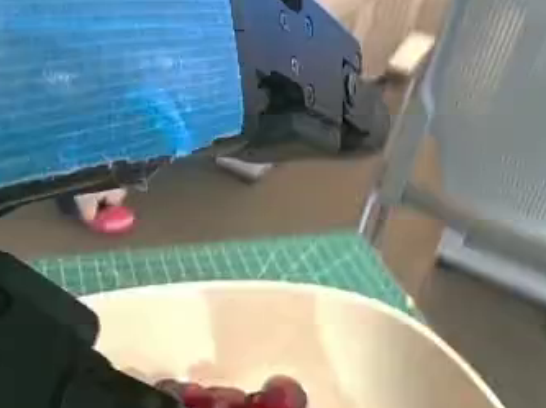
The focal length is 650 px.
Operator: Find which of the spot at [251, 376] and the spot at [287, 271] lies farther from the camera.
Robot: The spot at [287, 271].
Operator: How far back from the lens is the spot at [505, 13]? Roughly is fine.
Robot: 0.91 meters.
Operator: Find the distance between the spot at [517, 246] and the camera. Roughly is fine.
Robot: 1.08 meters.
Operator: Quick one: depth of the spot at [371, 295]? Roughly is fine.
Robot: 0.43 meters.
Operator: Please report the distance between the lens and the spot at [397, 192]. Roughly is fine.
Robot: 1.15 meters.
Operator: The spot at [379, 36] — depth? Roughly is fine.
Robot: 2.45 meters.
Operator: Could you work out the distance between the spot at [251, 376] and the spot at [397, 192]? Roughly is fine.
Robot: 0.88 meters.
